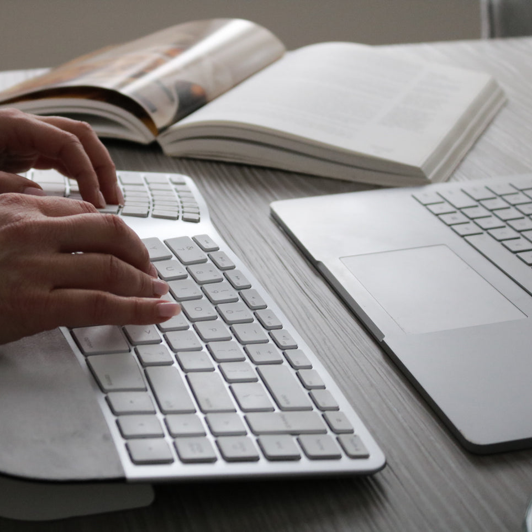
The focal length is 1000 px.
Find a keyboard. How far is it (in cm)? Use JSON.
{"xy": [209, 362], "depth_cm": 53.5}
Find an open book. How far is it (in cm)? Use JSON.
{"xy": [271, 102], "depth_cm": 83.3}
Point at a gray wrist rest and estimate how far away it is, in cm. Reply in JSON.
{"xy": [1, 384], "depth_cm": 50.9}
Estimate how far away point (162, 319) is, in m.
0.550
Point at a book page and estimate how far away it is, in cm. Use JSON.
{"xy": [159, 69], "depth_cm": 86.7}
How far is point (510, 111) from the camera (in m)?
0.877
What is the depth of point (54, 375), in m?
0.516
